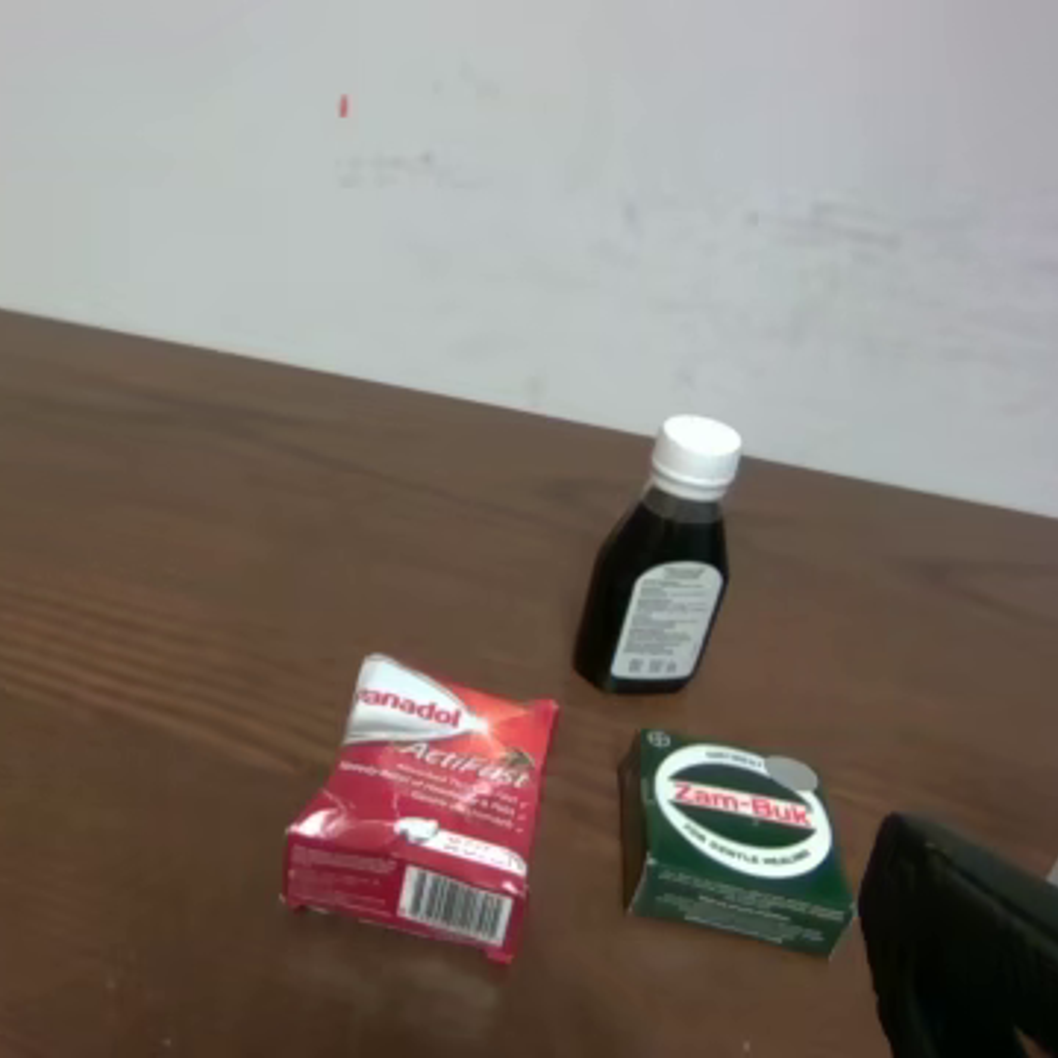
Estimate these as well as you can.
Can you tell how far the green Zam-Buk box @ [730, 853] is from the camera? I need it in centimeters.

Close to 28.6cm.

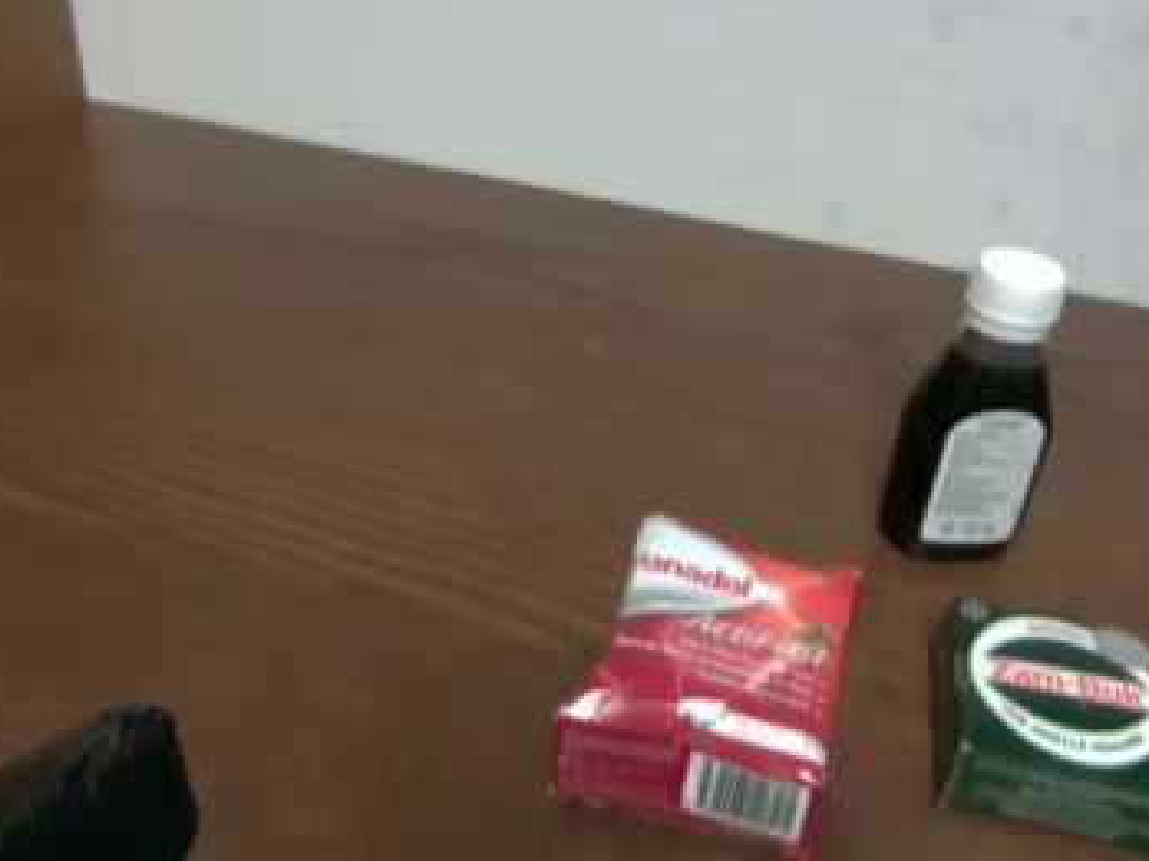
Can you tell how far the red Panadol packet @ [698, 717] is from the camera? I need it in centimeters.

Close to 26.7cm.

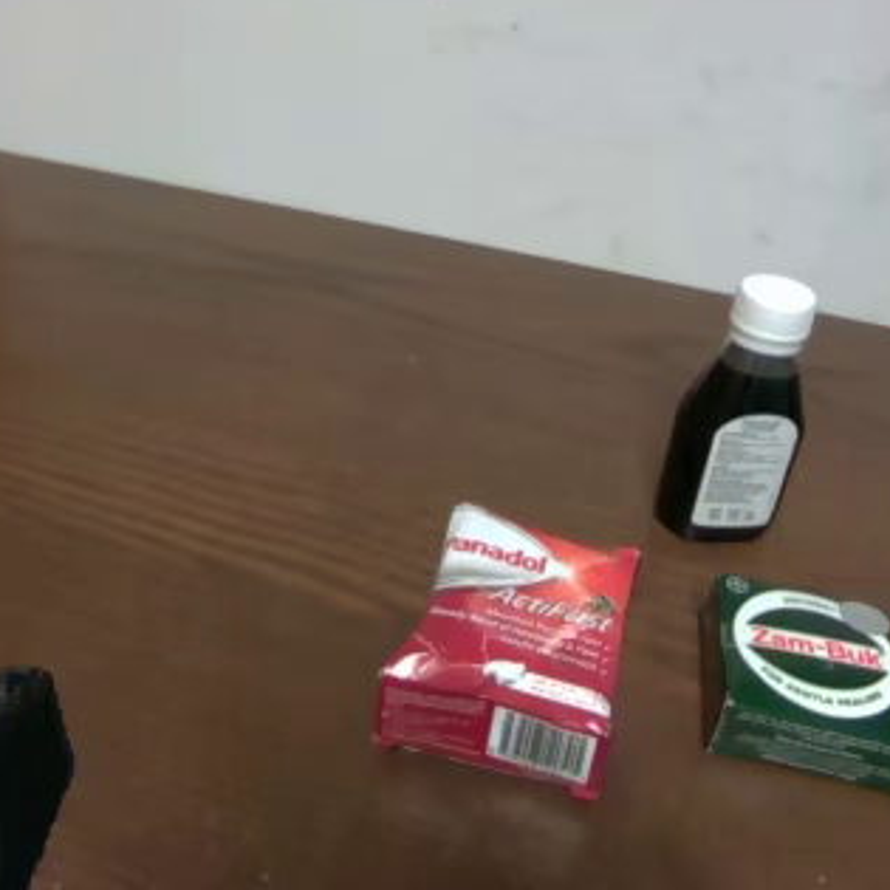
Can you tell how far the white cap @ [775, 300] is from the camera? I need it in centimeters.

Close to 33.6cm.

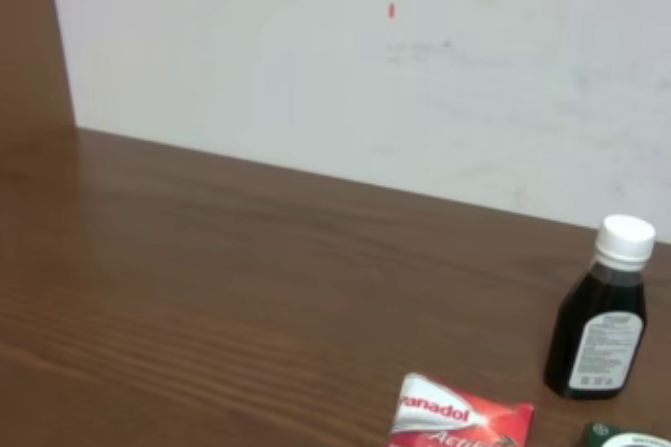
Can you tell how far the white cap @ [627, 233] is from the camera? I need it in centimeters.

Close to 33.6cm.

